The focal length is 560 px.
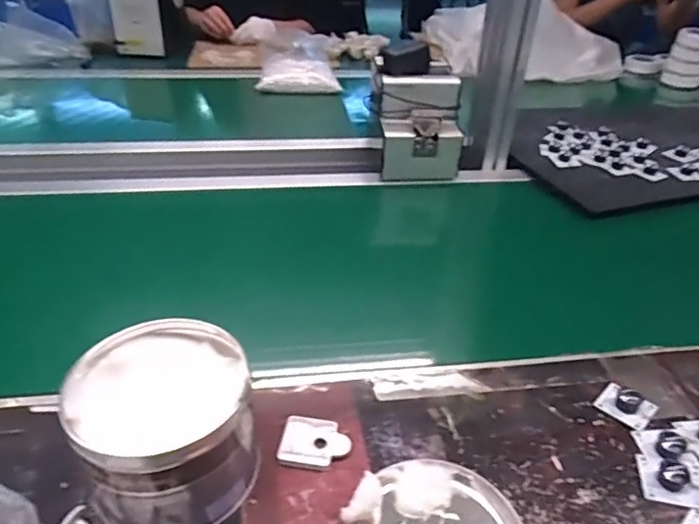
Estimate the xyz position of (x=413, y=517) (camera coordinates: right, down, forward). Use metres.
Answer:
(0.049, 0.194, 0.426)

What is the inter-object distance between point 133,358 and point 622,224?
84.9 centimetres

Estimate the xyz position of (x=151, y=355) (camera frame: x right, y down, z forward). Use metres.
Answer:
(-0.156, 0.074, 0.444)

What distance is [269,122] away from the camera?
51.01 inches

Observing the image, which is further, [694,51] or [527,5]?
[694,51]

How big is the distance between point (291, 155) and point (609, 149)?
56.0 cm

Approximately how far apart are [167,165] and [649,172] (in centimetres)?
80.9

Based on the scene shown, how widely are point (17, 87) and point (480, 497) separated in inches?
56.05

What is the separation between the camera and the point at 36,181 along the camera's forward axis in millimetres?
902

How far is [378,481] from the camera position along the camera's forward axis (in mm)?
437

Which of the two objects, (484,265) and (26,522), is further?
(484,265)

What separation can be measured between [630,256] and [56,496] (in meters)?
0.952

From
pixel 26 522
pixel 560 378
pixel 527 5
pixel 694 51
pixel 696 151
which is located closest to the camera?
pixel 26 522

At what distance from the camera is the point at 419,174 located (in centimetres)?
88.8

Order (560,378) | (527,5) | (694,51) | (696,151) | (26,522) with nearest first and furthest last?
1. (26,522)
2. (560,378)
3. (527,5)
4. (696,151)
5. (694,51)

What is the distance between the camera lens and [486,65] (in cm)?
91.2

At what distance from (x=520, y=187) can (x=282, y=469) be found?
2.279ft

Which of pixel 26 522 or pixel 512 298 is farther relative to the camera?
pixel 512 298

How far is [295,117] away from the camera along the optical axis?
4.208ft

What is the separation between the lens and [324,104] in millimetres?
1268

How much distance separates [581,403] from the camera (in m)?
0.524

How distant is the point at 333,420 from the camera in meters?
0.490

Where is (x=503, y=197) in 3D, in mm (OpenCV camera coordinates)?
(279, -117, 1020)
